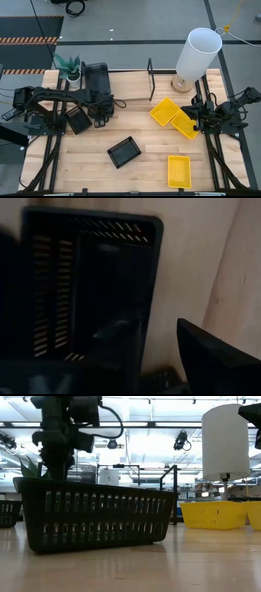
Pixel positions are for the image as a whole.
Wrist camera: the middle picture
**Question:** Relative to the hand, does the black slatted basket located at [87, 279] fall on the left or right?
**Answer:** left

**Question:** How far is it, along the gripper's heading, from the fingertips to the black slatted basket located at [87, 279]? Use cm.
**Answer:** 9.3

